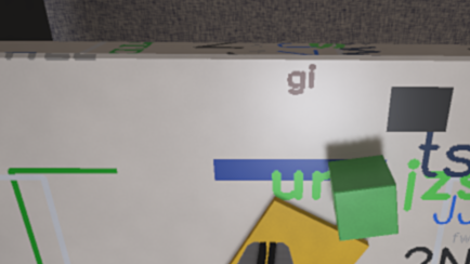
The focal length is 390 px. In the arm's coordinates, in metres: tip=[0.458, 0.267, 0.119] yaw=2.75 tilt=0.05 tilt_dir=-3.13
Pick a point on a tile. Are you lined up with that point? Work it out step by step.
Tile: at (307, 248)
Spot straight below the gripper: (277, 107)
Error right in the picture ≈ 0.016 m
Error up in the picture ≈ -0.089 m
Picture right, in the arm's axes = (cos(yaw), sin(yaw)) = (cos(2.75), sin(2.75)) = (-0.924, 0.382)
Picture up, in the arm's axes = (-sin(yaw), cos(yaw)) = (-0.382, -0.924)
Move = error right * picture right + error up * picture up = 0.016 * (-0.924, 0.382) + (-0.089) * (-0.382, -0.924) = (0.019, 0.088) m
Target = tip + move = (0.458, 0.267) + (0.019, 0.088) = (0.477, 0.355) m
Distance to move = sqrt(0.019^2 + 0.088^2) = 0.090 m
Lined up (within 0.02 m)? 0.090 >= 0.02, so no
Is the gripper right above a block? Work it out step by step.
Block: at (364, 197)
Spot straight below the gripper: (277, 107)
Error right in the picture ≈ 0.042 m
Error up in the picture ≈ -0.036 m
Picture right, in the arm's axes = (cos(yaw), sin(yaw)) = (cos(2.75), sin(2.75)) = (-0.924, 0.382)
Picture up, in the arm's axes = (-sin(yaw), cos(yaw)) = (-0.382, -0.924)
Move = error right * picture right + error up * picture up = 0.042 * (-0.924, 0.382) + (-0.036) * (-0.382, -0.924) = (-0.025, 0.049) m
Target = tip + move = (0.458, 0.267) + (-0.025, 0.049) = (0.433, 0.316) m
Distance to move = sqrt((-0.025)^2 + 0.049^2) = 0.055 m
Lined up (within 0.02 m)? 0.055 >= 0.02, so no
